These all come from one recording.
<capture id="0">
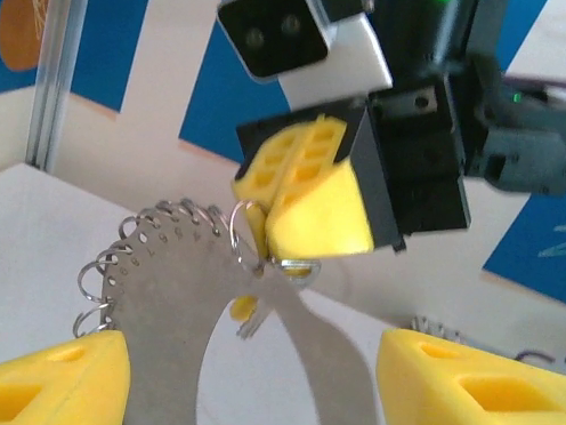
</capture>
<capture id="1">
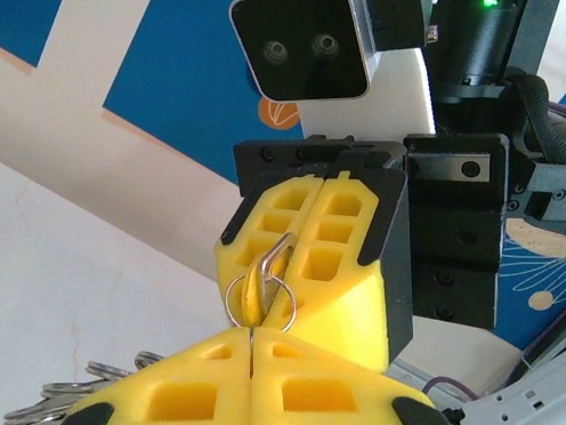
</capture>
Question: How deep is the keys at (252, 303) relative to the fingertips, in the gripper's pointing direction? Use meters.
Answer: Moving straight along its axis, the tool tip reaches the level of the keys at (252, 303) after 0.022 m.

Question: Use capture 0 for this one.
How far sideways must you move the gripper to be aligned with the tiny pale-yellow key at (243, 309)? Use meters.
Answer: In the left-right direction, the tiny pale-yellow key at (243, 309) is displaced from the claw by 0.003 m left.

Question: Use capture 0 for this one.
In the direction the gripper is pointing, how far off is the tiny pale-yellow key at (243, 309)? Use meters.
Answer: The approach-axis offset between the TCP and the tiny pale-yellow key at (243, 309) is 0.058 m.

